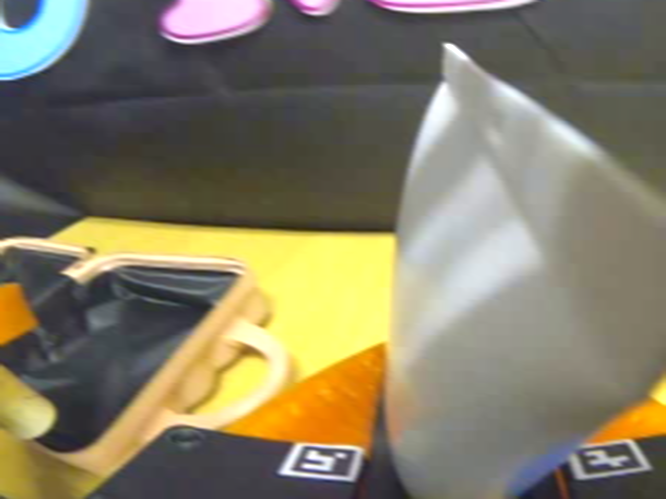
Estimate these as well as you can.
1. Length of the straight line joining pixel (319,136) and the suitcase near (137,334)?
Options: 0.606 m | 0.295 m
0.295 m
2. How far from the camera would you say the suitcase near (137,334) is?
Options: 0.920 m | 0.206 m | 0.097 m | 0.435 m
0.435 m
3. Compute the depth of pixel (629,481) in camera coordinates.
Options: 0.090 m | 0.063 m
0.063 m
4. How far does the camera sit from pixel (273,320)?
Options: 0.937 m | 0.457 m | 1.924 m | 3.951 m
0.457 m
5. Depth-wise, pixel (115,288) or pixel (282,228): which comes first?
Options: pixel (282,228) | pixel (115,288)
pixel (115,288)
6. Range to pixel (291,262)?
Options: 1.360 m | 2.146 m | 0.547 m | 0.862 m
0.547 m
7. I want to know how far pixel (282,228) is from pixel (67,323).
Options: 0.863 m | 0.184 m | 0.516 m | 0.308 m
0.308 m
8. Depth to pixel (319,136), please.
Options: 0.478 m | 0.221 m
0.478 m
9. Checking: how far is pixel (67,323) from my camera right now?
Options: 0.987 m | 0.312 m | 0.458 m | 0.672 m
0.458 m
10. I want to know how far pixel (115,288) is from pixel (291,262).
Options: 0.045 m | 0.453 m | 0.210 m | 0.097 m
0.210 m
